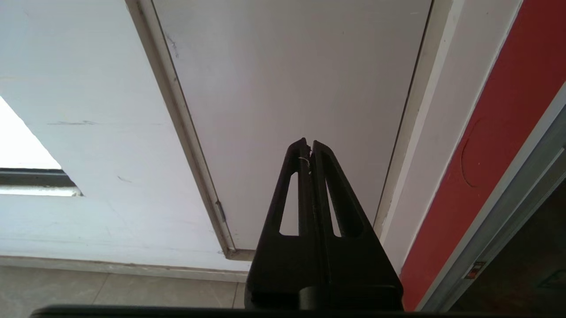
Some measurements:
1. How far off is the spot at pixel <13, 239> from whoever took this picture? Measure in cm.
121.4 cm
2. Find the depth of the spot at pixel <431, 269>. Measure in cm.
77.5 cm
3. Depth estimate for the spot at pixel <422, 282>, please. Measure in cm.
83.8 cm
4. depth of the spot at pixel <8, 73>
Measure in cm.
63.8 cm
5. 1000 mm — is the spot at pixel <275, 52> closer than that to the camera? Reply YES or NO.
YES
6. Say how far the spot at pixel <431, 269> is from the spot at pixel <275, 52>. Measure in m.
0.687 m
